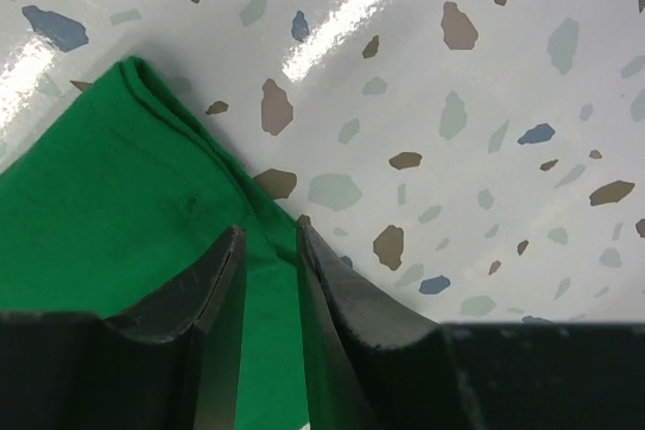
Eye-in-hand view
How distant is the fabric at column 126, row 190 from the gripper fingertips? Tell me briefly.
The fingertips are 70 millimetres from the fabric at column 126, row 190.
